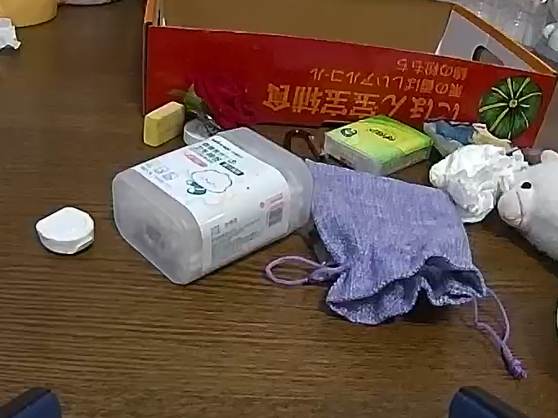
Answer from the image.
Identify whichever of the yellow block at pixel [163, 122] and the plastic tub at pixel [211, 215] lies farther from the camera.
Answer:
the yellow block
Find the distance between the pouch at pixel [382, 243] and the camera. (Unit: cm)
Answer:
about 29.2 centimetres
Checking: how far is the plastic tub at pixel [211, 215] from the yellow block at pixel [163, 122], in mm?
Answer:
about 146 millimetres
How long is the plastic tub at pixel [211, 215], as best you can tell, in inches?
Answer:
about 3.9 inches
